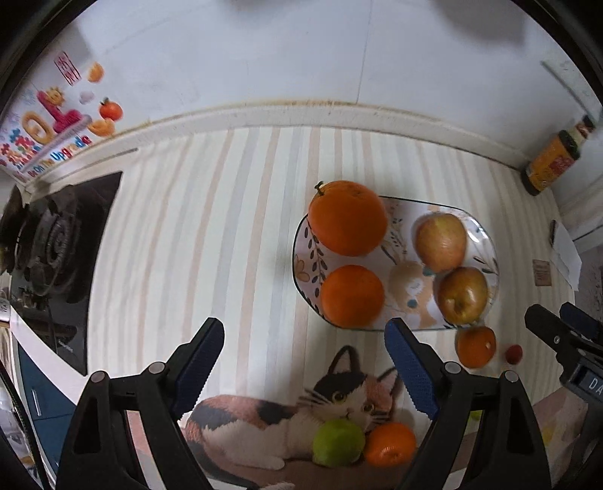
1. Find the true width of the orange at (352, 296).
about 6.2 centimeters
